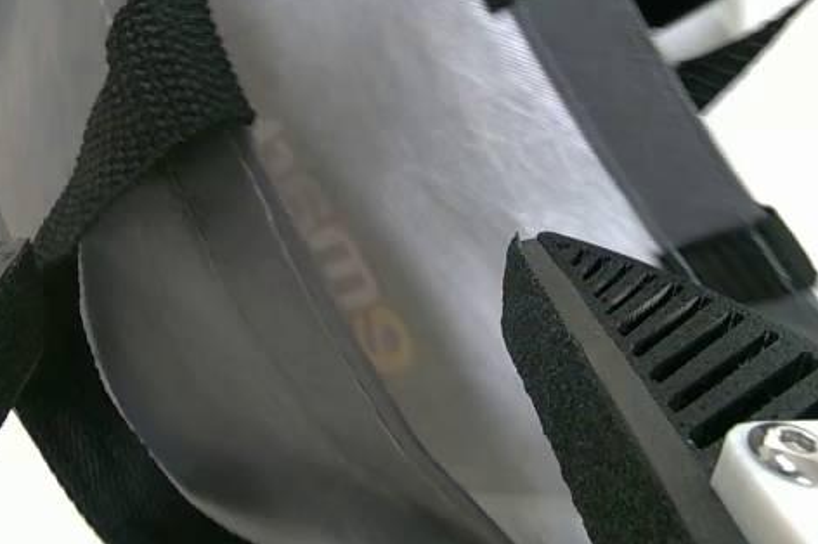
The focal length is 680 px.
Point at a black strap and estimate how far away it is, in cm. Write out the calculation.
Pixel: (758, 264)
Opposite edges: (724, 232), (756, 301)
Apparent size = √((756 - 724)² + (301 - 232)²) = 76 px
Actual size ≈ 2.4 cm
Distance = focal length × actual size / apparent size = 680 × 2.4 / 76 = 21.5 cm
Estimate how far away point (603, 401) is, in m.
0.077
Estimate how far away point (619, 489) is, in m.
0.073
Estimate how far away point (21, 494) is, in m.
0.418
